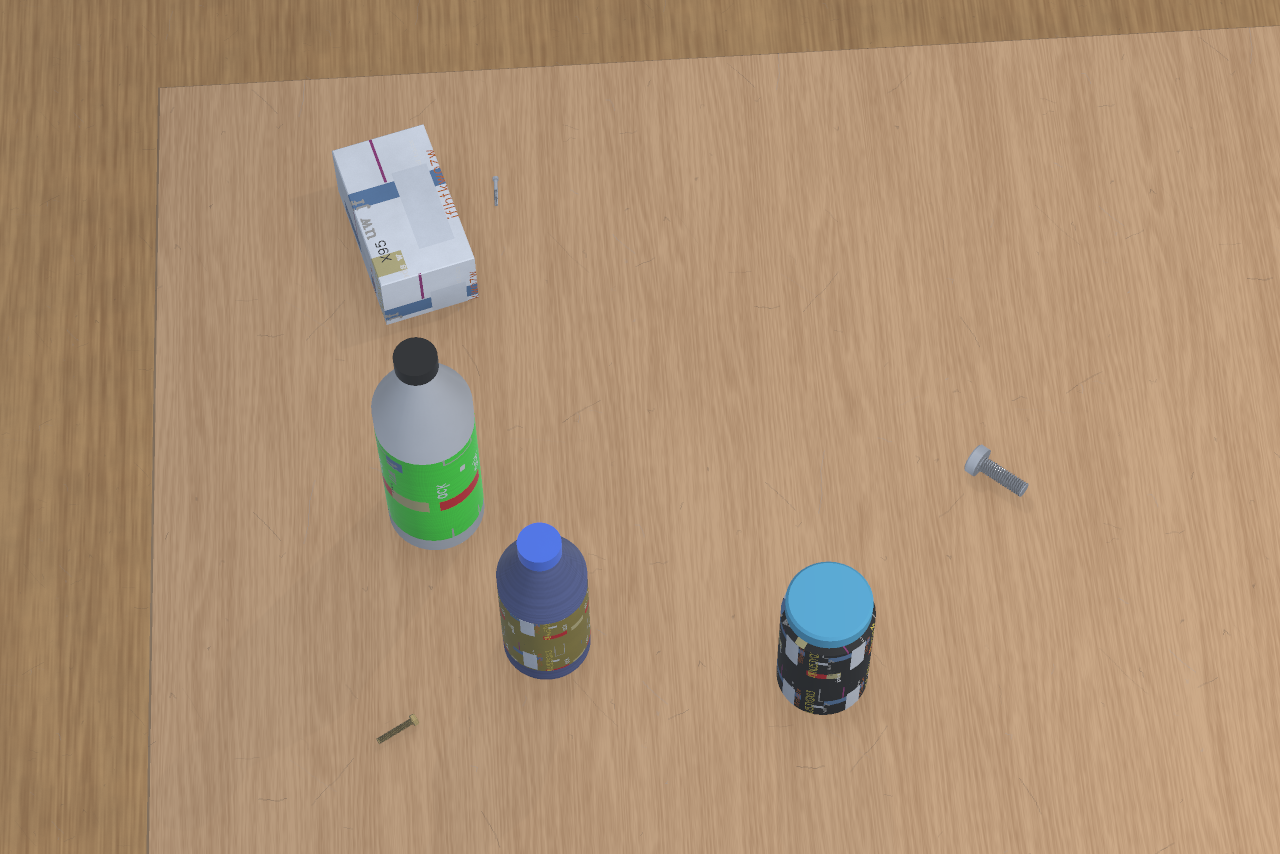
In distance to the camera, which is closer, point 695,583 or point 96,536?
point 695,583

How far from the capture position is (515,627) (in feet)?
7.044

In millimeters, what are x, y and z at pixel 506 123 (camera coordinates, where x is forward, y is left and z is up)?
(2436, 104, 236)

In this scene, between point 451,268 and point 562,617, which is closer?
point 562,617

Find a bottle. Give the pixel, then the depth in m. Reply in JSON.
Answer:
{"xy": [544, 603], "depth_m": 2.110}

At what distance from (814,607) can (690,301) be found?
34.7cm

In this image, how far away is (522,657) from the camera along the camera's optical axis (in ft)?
7.170

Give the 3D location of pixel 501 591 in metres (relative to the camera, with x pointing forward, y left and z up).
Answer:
(2.122, 0.094, -0.111)

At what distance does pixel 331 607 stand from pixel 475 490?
13.4 centimetres

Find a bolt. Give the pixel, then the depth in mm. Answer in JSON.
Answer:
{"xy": [993, 470], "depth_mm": 2267}

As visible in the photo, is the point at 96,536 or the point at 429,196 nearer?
the point at 429,196

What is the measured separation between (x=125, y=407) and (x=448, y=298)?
1070mm

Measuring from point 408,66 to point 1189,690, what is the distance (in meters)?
1.605

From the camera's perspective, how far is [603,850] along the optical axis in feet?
7.042

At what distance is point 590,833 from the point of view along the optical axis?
2.152m

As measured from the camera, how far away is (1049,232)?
2.384 metres

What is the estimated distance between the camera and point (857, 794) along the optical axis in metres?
2.164

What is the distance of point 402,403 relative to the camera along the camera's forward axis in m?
2.107

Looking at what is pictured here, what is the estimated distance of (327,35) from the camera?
356.6 centimetres
